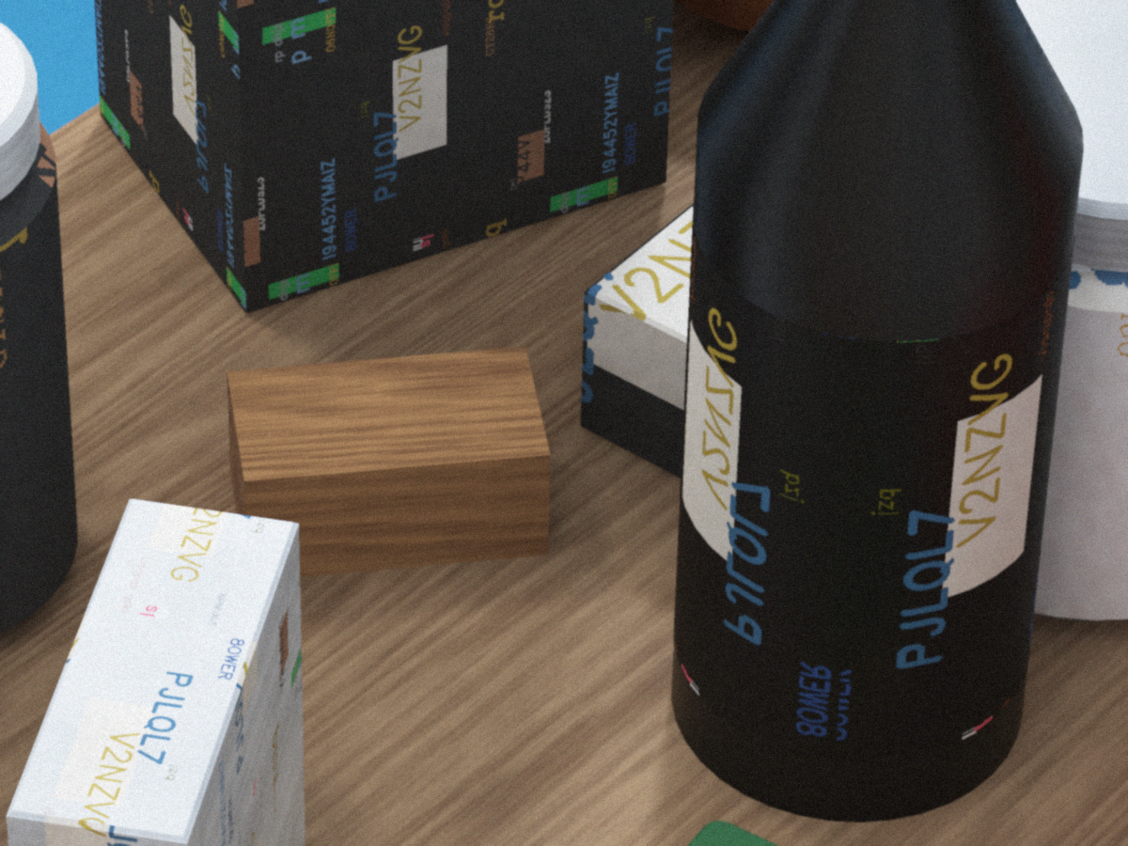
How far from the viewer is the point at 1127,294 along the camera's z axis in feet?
2.894

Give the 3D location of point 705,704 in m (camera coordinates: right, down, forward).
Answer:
(0.025, 0.050, 0.898)

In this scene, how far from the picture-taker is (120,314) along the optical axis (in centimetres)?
100.0

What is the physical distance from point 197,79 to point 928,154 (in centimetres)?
21.8

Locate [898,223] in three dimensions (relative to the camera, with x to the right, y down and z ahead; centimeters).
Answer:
(5.3, -3.2, 81.2)

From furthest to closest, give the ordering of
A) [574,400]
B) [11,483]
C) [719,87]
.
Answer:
[574,400] → [11,483] → [719,87]

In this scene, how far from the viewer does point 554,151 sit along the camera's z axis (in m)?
1.013

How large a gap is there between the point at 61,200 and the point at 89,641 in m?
0.226

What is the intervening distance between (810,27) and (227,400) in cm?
20.7

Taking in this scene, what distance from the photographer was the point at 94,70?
2427 millimetres

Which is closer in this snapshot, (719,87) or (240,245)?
(719,87)

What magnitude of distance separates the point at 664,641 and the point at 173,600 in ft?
0.444

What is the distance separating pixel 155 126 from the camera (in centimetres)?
101.6

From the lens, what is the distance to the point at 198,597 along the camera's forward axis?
2.708ft

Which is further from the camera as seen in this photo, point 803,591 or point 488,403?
point 488,403

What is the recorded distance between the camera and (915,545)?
85.5cm

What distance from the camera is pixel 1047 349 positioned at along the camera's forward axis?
0.846 m

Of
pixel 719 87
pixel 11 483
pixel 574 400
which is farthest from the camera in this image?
pixel 574 400

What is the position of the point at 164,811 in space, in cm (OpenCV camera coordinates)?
(-6.2, 6.0, 78.8)

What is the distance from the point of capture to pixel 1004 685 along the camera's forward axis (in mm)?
894

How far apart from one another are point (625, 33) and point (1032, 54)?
19.2 centimetres
